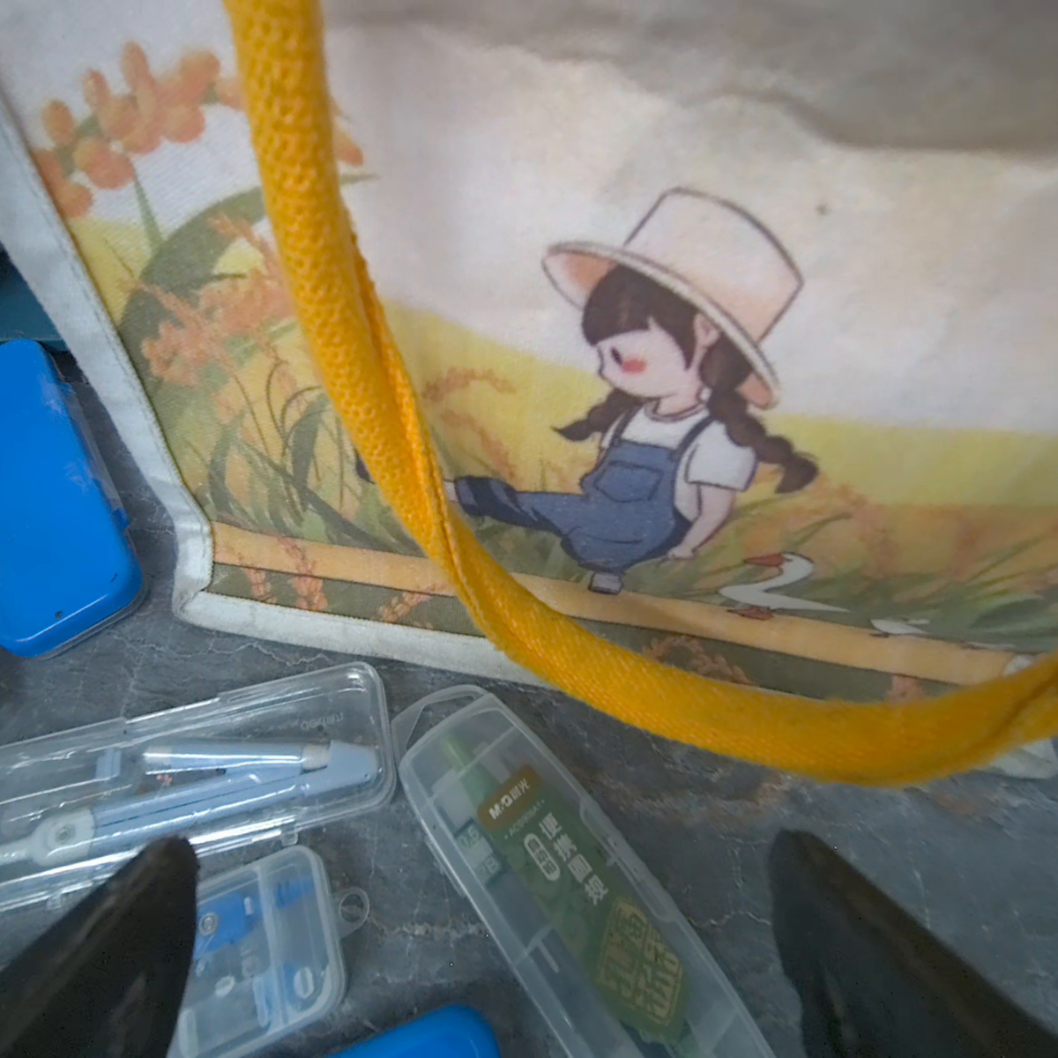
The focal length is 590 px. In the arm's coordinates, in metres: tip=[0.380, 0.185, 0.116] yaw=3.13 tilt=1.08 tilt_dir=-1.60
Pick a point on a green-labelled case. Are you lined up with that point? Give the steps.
Green-labelled case: pixel (563, 880)
Going straight down, the gripper lands at: (475, 913)
Offset right in the picture ≈ 0.025 m
Offset up in the picture ≈ 0.007 m
Picture right, in the arm's axes = (cos(yaw), sin(yaw)) = (cos(3.13), sin(3.13)) = (-1.000, 0.012)
Picture up, in the arm's axes = (-sin(yaw), cos(yaw)) = (-0.012, -1.000)
Move = offset right × picture right + offset up × picture up = 0.025 × (-1.000, 0.012) + 0.007 × (-0.012, -1.000) = (-0.025, -0.007) m
Target = tip + move = (0.380, 0.185) + (-0.025, -0.007) = (0.355, 0.178) m
Distance to move = √((-0.025)² + (-0.007)²) = 0.026 m
Lined up (within 0.02 m)? 0.026 ≥ 0.02, so no
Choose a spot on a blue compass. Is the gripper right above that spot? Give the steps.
Blue compass: pixel (221, 784)
Going straight down, the gripper lands at: (475, 913)
Offset right in the picture ≈ -0.083 m
Offset up in the picture ≈ 0.032 m
Picture right, in the arm's axes = (cos(yaw), sin(yaw)) = (cos(3.13), sin(3.13)) = (-1.000, 0.012)
Picture up, in the arm's axes = (-sin(yaw), cos(yaw)) = (-0.012, -1.000)
Move = offset right × picture right + offset up × picture up = -0.083 × (-1.000, 0.012) + 0.032 × (-0.012, -1.000) = (0.083, -0.033) m
Target = tip + move = (0.380, 0.185) + (0.083, -0.033) = (0.463, 0.152) m
Distance to move = √(0.083² + (-0.033)²) = 0.089 m
Lined up (within 0.02 m)? 0.089 ≥ 0.02, so no
